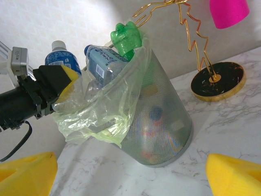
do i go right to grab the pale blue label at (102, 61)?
No
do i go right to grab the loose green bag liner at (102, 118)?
No
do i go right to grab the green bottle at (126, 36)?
No
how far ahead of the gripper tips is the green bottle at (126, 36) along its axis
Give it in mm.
270
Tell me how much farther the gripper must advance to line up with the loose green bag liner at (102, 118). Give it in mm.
164
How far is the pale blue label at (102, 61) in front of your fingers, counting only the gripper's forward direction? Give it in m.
0.211
